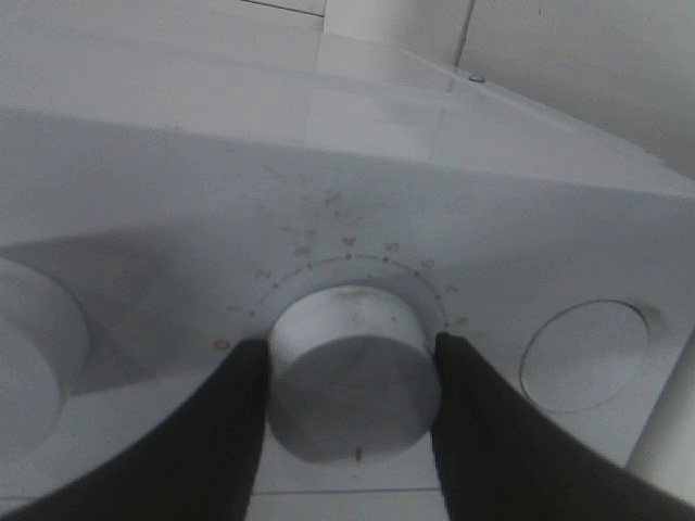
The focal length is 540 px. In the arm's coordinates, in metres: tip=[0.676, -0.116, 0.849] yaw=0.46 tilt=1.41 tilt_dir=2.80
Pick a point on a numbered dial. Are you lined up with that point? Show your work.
Numbered dial: at (350, 395)
Going straight down, the gripper lands at: (348, 380)
Error right in the image ~ 0.012 m
Error up in the image ~ -0.005 m
Image right, in the arm's axes = (cos(yaw), sin(yaw)) = (cos(0.46), sin(0.46)) = (0.896, 0.444)
Image up, in the arm's axes = (-sin(yaw), cos(yaw)) = (-0.444, 0.896)
Move = error right * image right + error up * image up = 0.012 * (0.896, 0.444) + (-0.005) * (-0.444, 0.896) = (0.013, 0.001) m
Target = tip + move = (0.676, -0.116) + (0.013, 0.001) = (0.689, -0.115) m
Distance to move = sqrt(0.013**2 + 0.001**2) = 0.013 m
Lined up (within 0.02 m)? 0.013 < 0.02, so yes
